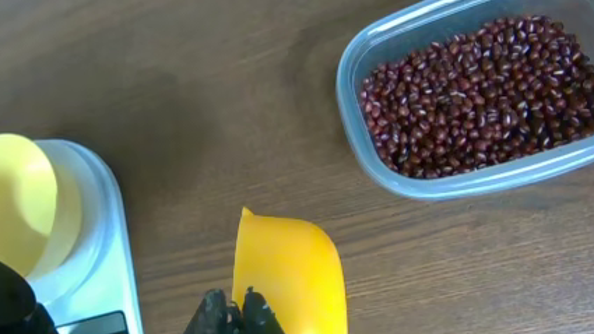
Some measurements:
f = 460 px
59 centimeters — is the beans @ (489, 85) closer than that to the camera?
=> yes
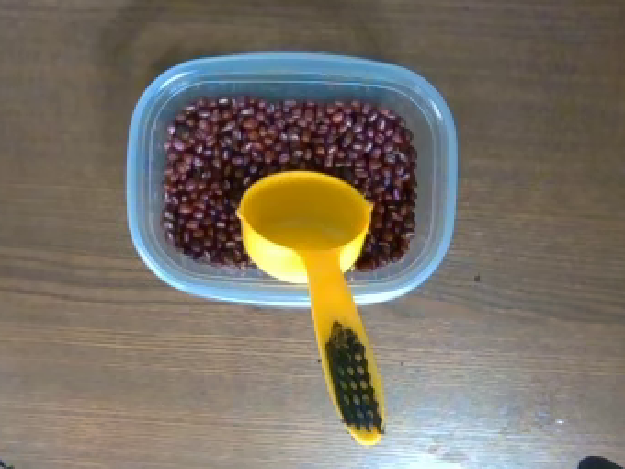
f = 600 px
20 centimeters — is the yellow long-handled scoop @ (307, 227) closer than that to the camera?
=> no
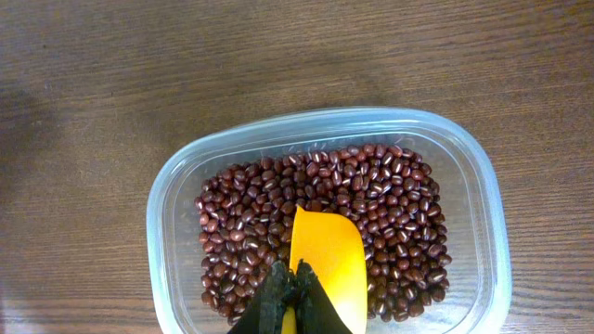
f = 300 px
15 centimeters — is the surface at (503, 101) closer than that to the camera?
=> no
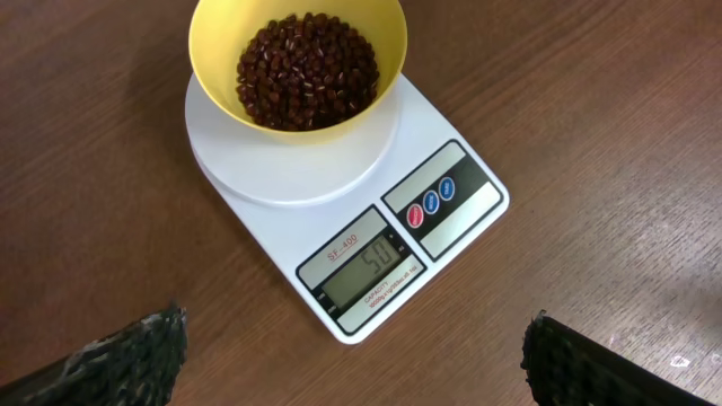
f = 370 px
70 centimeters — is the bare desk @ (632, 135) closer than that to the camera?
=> yes
